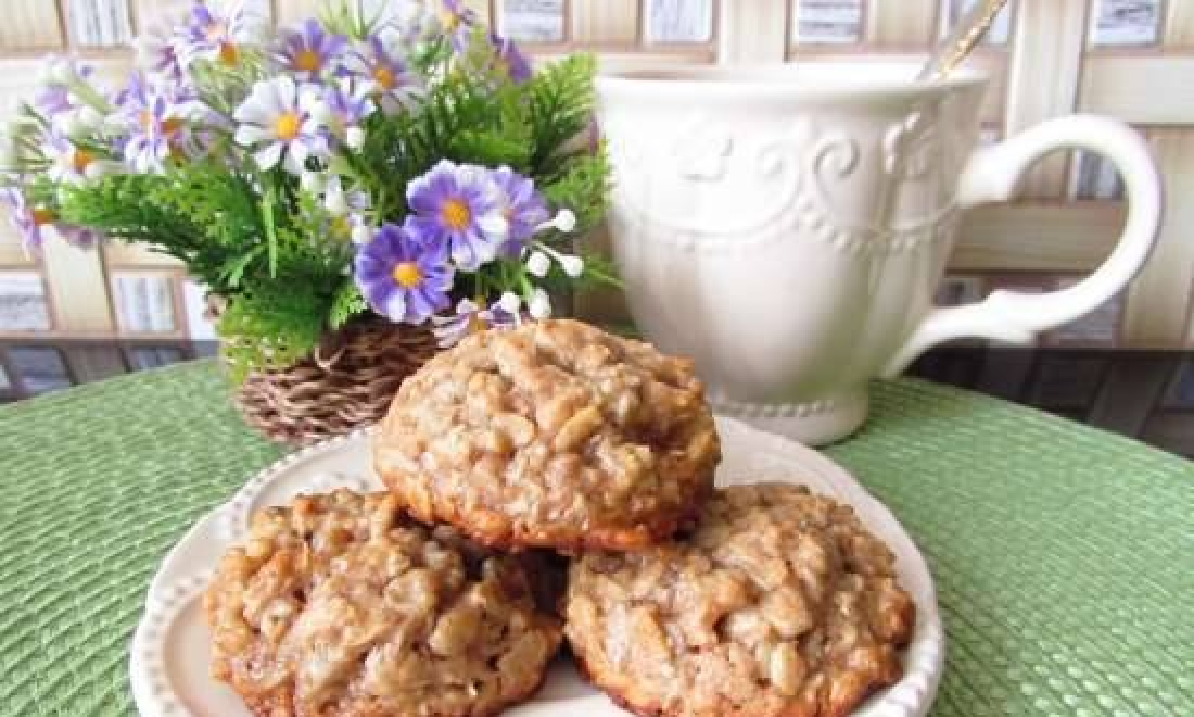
What distance is the white ceramic mug at (828,224) from the camera at? (in centimeters) No need to be exact. Tell me briefly.
=> Roughly 40cm.
Range to the mug handle at (999,187)? (in centimeters) No need to be exact. Tell me briefly.
=> Depth: 41cm.
For this photo, is the golden brown cookie at (552,439) or the woven wicker basket at (335,383) closer to the camera? Tell me briefly.
=> The golden brown cookie.
What distance is pixel (348,474) from the camera at? (in centimeters) No need to be exact. Tell me briefly.
=> 37cm or so.
Can you tell if pixel (888,40) is more than 30cm away from the camera?
=> yep
distance from camera to pixel (420,592)? (in centimeters) No need to be exact. Tell me briefly.
=> Roughly 32cm.
What distance separates pixel (587,398) from the camera? (in centimeters) No need to be exact. Tell me briefly.
=> About 33cm.
Estimate the distance that separates the white ceramic mug at (828,224) and the golden brown cookie at (552,439). (in centimeters) No need to be exact. Tell me briefly.
=> Straight line: 11cm.
